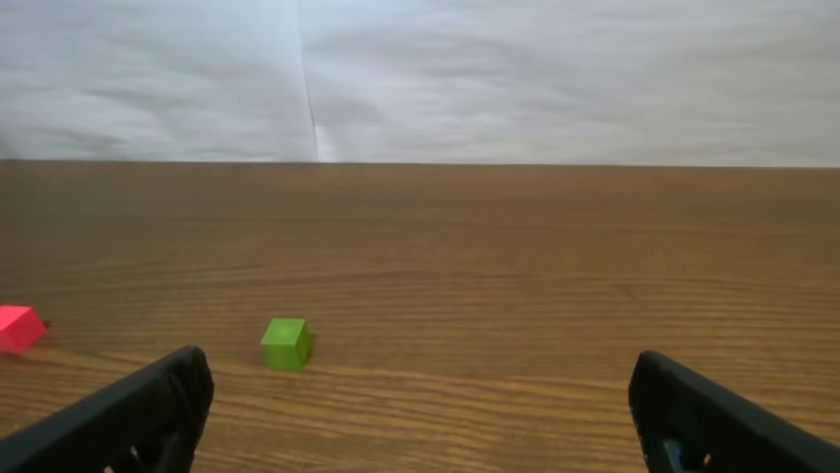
> Could you tell me the width of the green cube at <286, 340>?
About 3.5 centimetres.
> depth of the green cube at <286, 340>
About 31.0 centimetres.
